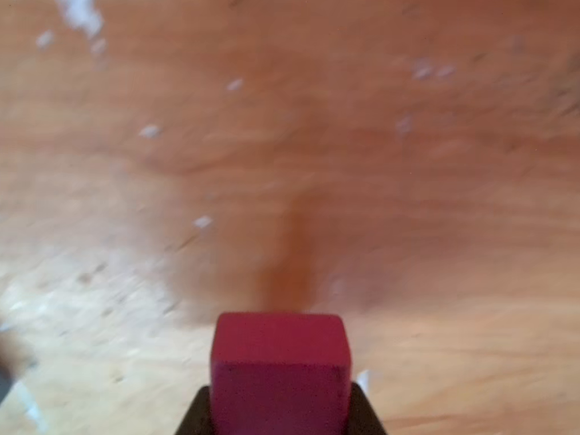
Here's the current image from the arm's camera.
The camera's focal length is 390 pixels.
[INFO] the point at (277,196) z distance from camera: 111 mm
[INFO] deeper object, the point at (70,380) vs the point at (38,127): the point at (70,380)
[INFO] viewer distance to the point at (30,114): 96 mm
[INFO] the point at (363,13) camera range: 98 mm
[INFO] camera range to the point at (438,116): 109 mm
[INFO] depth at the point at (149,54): 95 mm
